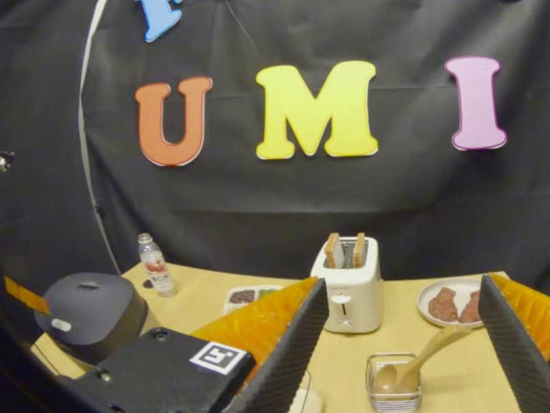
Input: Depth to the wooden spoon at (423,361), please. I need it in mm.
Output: 340 mm
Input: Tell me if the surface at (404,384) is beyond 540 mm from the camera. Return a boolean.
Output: false
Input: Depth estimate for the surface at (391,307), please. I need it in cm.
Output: 64.2 cm
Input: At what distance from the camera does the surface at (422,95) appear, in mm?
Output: 726 mm
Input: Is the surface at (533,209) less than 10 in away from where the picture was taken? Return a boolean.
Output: false
